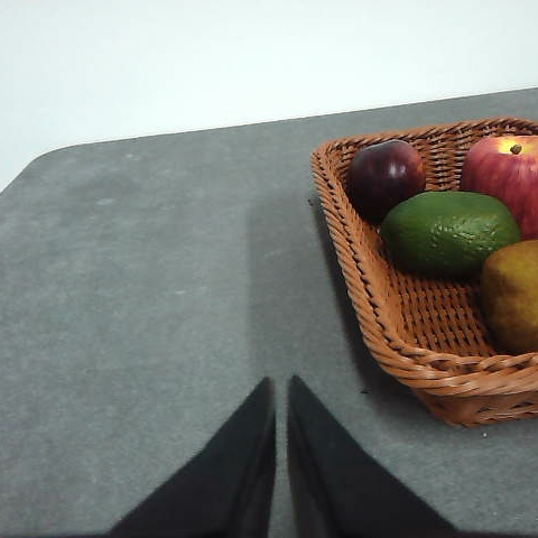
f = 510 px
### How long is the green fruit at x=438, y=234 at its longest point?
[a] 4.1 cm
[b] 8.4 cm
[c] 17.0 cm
b

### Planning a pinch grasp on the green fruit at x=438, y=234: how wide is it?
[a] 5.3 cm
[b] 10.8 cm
a

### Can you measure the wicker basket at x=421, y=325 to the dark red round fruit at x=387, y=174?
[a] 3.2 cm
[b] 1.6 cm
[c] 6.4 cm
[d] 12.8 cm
d

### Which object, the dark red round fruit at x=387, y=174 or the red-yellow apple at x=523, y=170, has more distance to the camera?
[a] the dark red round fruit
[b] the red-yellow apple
a

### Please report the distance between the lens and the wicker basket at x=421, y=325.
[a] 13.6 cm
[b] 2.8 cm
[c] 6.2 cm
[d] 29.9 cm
d

